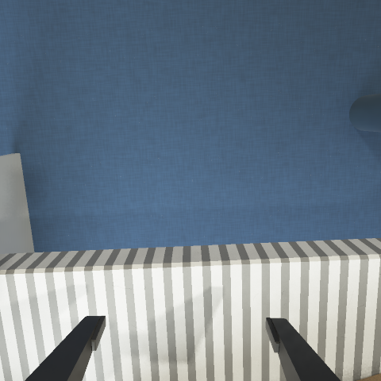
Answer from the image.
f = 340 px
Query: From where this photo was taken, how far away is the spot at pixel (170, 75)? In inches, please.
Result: 34.2 in
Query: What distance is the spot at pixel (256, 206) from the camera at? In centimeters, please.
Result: 94.0 cm
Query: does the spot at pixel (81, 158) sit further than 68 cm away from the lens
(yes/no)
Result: yes
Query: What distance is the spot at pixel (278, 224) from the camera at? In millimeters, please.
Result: 951 mm
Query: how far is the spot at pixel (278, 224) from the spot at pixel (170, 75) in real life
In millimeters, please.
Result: 490 mm
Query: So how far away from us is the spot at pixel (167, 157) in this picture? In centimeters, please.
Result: 91.3 cm
